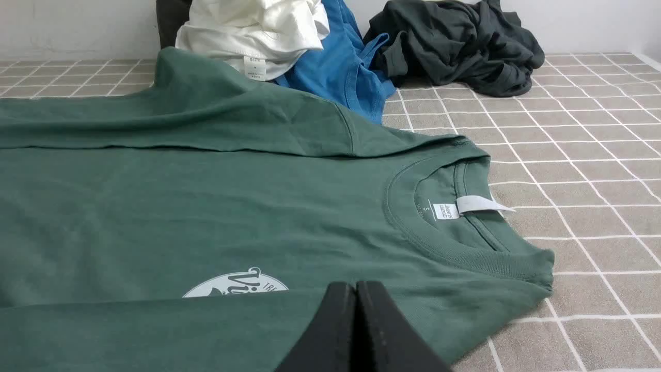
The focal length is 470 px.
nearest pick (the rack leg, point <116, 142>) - Not found
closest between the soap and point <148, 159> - No soap in this image
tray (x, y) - Not in frame
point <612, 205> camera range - 409 millimetres
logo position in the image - <234, 284>
